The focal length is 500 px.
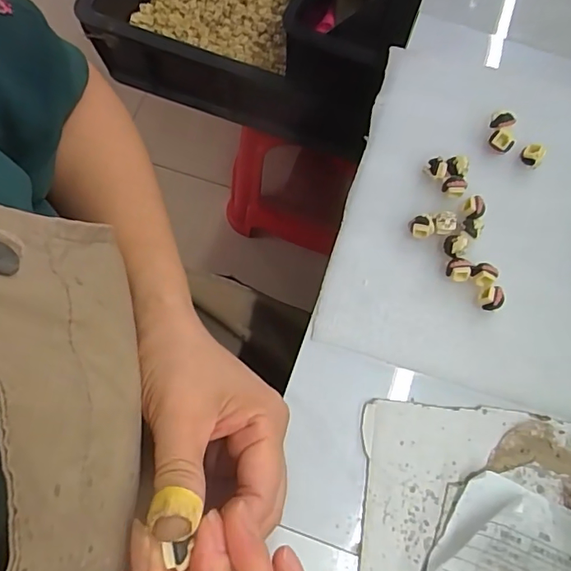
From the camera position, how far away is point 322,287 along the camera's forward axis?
13.21 inches

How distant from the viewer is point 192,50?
0.617m

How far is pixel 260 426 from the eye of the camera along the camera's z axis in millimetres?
227

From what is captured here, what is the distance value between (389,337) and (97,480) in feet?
0.661

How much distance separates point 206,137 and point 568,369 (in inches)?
38.35

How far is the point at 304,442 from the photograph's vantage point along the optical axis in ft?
1.015

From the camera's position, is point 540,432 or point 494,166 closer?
point 540,432

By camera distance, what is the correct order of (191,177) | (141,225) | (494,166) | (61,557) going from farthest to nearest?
1. (191,177)
2. (494,166)
3. (141,225)
4. (61,557)

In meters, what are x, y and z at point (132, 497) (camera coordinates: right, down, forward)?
(-0.064, 0.088, 0.209)

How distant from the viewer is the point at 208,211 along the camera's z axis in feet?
4.179

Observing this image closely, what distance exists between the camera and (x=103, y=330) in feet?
0.683

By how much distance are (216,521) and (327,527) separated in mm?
121

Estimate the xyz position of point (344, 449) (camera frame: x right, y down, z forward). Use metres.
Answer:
(0.036, 0.100, 0.307)

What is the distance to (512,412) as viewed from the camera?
1.047ft

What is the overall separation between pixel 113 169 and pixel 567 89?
1.161 feet

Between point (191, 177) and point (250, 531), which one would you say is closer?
point (250, 531)

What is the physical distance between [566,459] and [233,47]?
695 mm

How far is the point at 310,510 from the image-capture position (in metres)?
0.299

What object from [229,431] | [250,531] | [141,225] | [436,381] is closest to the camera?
[250,531]

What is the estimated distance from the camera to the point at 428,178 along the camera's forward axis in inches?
14.16

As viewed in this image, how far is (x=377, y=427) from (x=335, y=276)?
0.100m

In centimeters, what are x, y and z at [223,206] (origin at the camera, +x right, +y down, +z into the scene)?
(-15.6, -19.7, 126.3)

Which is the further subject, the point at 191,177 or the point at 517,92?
the point at 191,177
